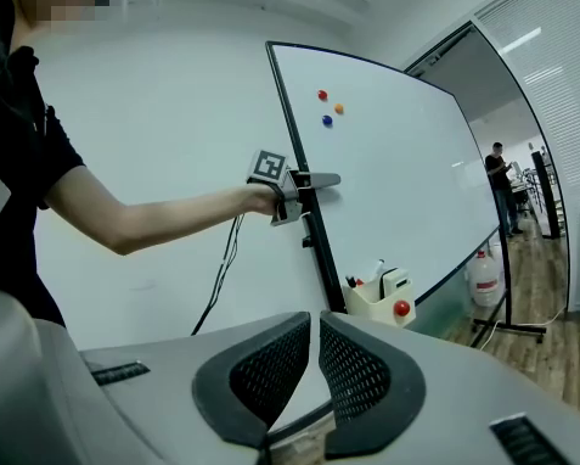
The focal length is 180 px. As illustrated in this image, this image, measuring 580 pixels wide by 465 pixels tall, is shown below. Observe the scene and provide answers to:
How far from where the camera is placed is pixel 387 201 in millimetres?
440

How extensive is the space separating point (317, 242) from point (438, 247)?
431 millimetres

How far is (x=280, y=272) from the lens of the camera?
2.913ft

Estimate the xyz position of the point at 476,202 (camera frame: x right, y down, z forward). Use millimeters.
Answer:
(852, -124, 589)

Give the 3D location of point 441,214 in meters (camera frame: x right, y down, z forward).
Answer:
(0.519, -0.054, 0.503)

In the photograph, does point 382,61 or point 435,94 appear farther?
point 382,61

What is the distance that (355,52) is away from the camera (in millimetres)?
1484

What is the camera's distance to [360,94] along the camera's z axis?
46.2cm

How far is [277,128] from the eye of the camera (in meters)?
1.033

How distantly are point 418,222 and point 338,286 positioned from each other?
1.067ft

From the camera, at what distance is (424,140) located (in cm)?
52.1

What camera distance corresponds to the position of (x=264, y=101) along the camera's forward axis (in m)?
1.029

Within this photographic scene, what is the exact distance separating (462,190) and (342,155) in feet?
2.015

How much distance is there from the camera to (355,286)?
1.197 ft

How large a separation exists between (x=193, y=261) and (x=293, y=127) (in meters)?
0.719

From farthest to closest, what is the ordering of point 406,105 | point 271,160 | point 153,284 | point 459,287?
point 459,287 → point 153,284 → point 406,105 → point 271,160

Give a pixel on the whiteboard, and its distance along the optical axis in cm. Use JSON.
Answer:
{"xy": [411, 178], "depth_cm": 47.6}

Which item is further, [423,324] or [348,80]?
[423,324]
